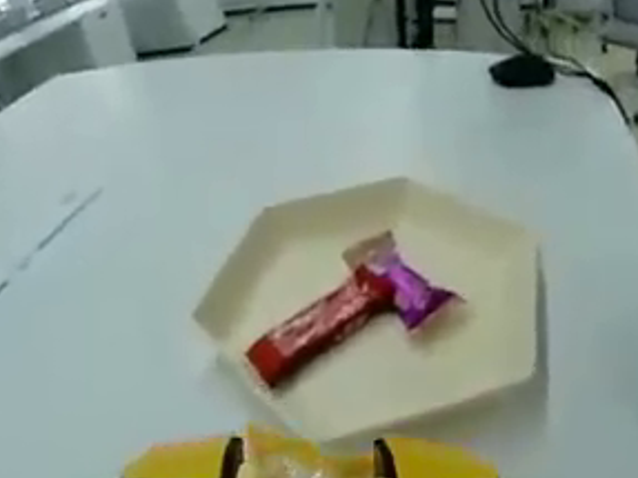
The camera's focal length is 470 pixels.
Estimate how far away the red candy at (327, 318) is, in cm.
28.6
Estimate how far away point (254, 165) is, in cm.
47.3
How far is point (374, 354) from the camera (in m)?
0.266
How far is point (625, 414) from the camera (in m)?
0.202
